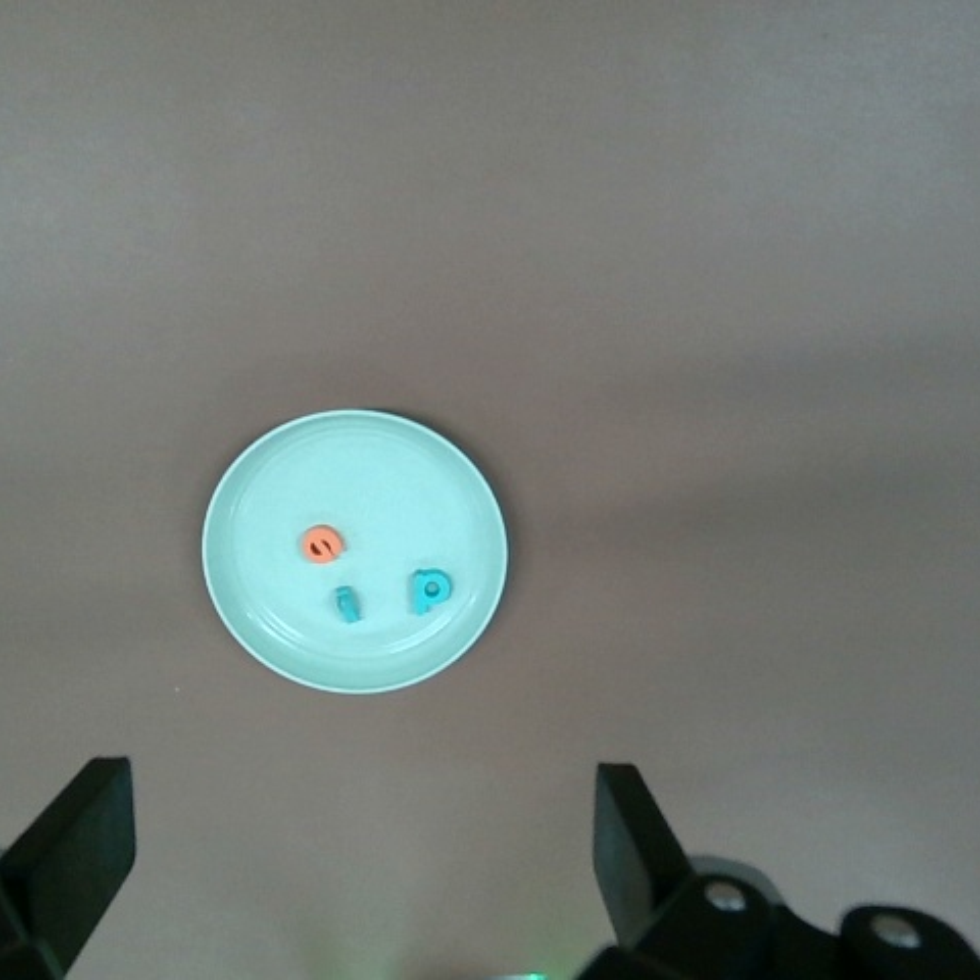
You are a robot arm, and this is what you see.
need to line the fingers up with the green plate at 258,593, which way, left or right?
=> Left
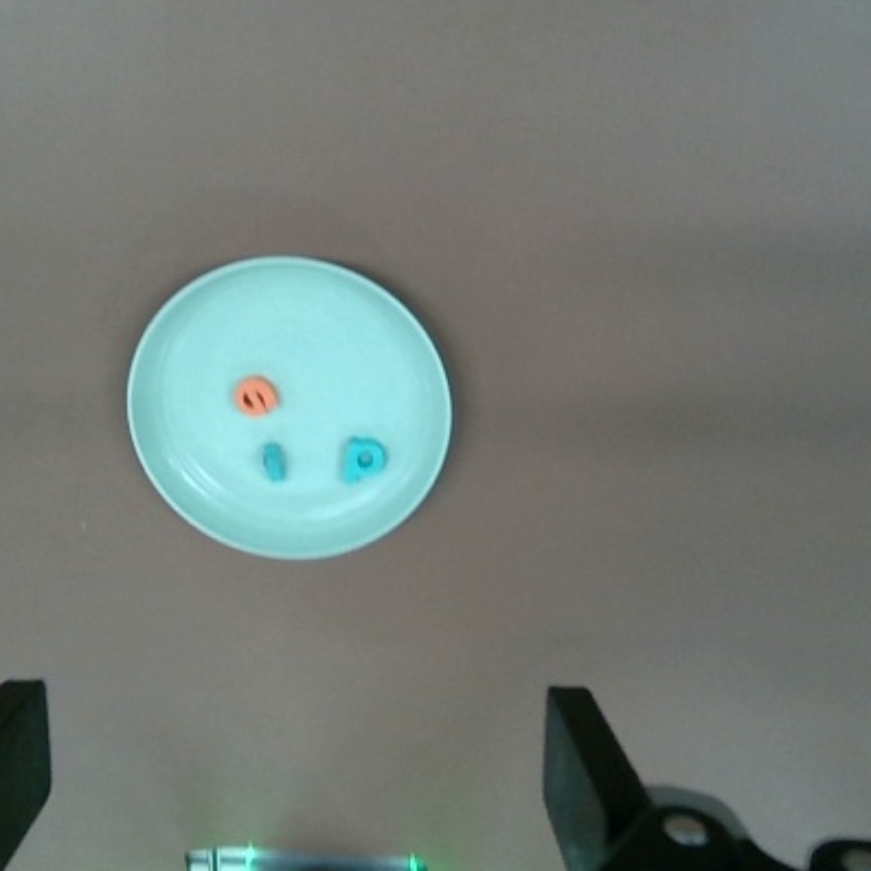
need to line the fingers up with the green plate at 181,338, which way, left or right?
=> Left
